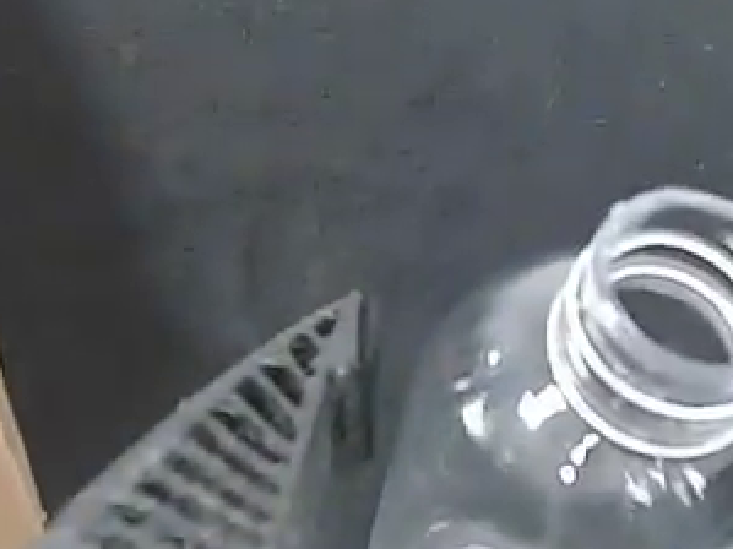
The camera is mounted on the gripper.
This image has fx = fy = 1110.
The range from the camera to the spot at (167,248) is 22.2 cm.
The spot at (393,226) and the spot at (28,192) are 7.2 cm apart.
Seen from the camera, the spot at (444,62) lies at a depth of 25.0 cm.
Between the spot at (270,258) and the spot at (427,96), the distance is 5.3 cm.
